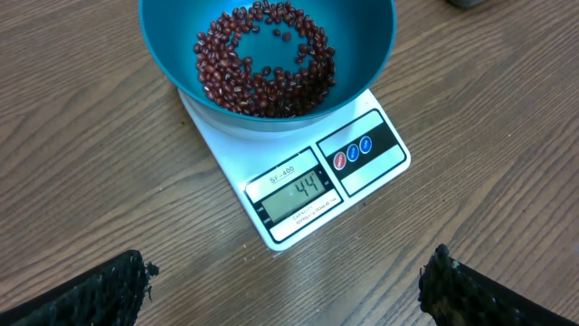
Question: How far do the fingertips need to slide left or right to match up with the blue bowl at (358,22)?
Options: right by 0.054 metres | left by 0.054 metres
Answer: right by 0.054 metres

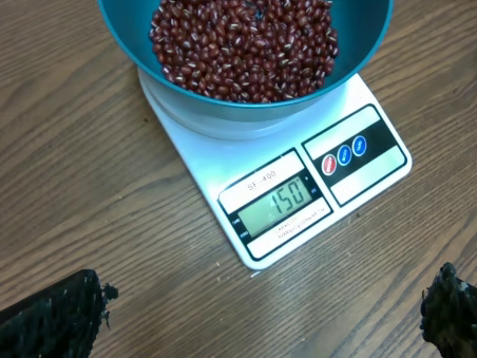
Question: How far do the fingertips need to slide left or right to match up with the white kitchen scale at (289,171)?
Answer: Right by 0.014 metres.

